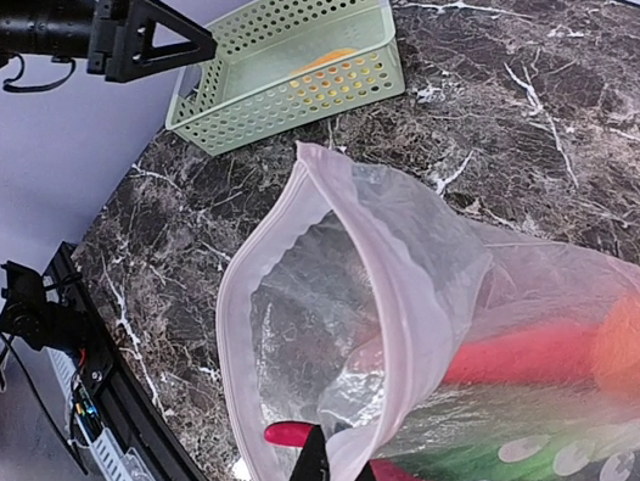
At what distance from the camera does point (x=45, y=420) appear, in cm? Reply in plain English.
Somewhere near 49.6 cm.
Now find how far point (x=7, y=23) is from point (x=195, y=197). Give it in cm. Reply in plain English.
roughly 31.9 cm
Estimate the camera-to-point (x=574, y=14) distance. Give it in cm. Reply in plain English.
37.7 cm or so.
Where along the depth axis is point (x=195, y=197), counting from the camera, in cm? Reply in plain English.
Around 52.2 cm.
